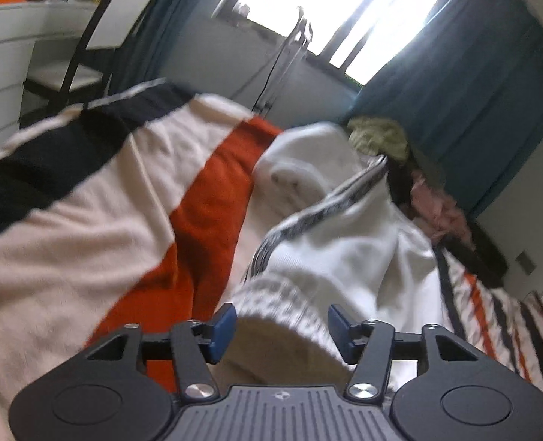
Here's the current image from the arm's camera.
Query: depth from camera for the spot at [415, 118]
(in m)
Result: 1.58m
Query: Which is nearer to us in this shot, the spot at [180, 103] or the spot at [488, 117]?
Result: the spot at [180, 103]
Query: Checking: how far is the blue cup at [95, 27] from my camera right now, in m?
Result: This image doesn't seem to have a blue cup in it.
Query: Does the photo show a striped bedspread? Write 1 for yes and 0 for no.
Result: 1
